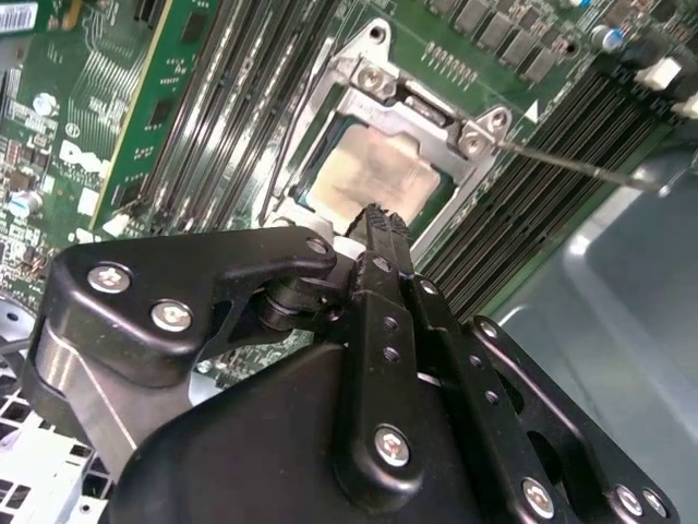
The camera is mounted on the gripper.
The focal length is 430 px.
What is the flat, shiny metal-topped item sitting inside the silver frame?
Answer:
It is a computer processor seated in its socket.
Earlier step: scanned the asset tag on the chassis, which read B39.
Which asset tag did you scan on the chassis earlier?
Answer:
The asset tag I scanned was B39.
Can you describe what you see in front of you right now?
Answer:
My black gripper is reaching over a green circuit board, with its fingertips close to a processor socket. Rows of long dark slots run along both sides of the socket, and a smooth grey metal surface is visible on the right.
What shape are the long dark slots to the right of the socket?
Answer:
Long, narrow and straight
Taking depth into account, what's the distance between the spot at (502,144) and the point located at (376,175)?
Answer:
It's about 2.0 in.
What is the distance between the camera and the thin locking lever located at (578,164)?
Answer:
Approximately 6.8 in.
Are the camera and the point located at (376,175) more than 10 in apart? Yes or no?
Answer:
No
